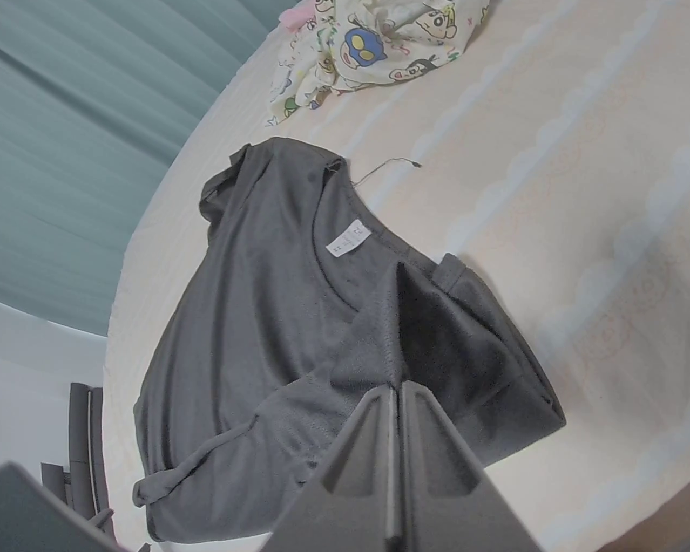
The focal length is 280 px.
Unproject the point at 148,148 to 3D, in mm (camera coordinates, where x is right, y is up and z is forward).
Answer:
(-1121, 662, 1316)

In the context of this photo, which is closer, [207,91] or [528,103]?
[528,103]

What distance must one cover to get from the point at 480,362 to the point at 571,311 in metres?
0.049

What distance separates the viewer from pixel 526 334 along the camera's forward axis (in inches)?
4.51

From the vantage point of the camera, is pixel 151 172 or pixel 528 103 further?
pixel 151 172

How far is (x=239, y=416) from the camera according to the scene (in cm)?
23.9

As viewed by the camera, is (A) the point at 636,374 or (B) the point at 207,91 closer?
(A) the point at 636,374

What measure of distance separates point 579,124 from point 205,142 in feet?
2.915

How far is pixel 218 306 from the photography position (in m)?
0.312

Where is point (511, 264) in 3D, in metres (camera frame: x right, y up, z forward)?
(0.085, 0.005, 0.128)

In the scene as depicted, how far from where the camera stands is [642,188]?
86 mm

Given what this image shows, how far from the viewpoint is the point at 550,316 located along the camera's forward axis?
0.109m

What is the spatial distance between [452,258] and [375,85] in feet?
0.758

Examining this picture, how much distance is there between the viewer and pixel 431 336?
13.2 centimetres

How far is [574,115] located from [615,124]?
0.026 metres

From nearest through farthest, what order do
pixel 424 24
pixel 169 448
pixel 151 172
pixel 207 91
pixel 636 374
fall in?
pixel 636 374 < pixel 424 24 < pixel 169 448 < pixel 207 91 < pixel 151 172

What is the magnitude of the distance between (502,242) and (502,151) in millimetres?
63

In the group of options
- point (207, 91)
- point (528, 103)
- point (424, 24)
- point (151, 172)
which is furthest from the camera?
point (151, 172)

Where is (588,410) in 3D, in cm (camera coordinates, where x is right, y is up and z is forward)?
(10.1, -6.2, 8.7)

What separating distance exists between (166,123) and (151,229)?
80.9 centimetres

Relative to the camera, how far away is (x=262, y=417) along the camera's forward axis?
20.6 cm

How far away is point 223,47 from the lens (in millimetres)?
1097

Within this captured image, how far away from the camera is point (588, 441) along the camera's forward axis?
0.084 m
